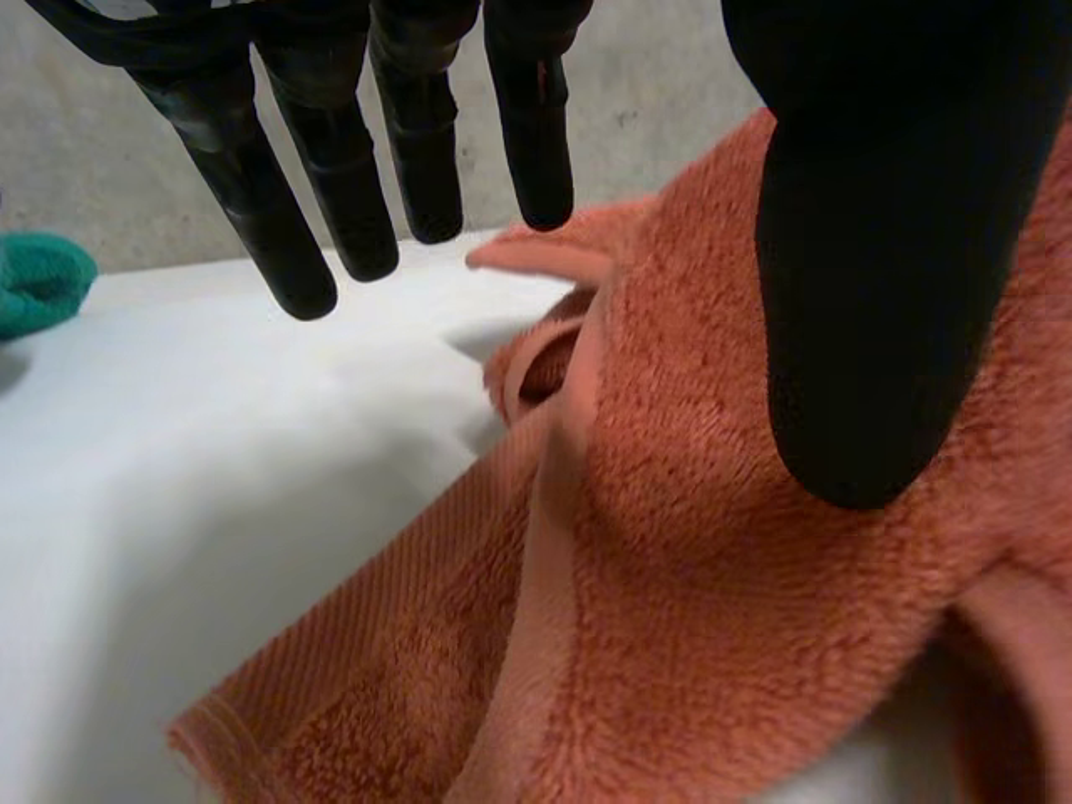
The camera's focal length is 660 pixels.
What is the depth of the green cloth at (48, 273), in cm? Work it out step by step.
Actual size ≈ 4.8 cm
Edge pixels: (48, 235), (48, 327)
Size in the image = 327 - 235 = 92 px
Distance = focal length × actual size / size in the image = 660 × 4.8 / 92 = 34.4 cm
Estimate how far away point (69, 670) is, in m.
0.123
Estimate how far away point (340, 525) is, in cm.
16.8
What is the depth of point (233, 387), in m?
0.259
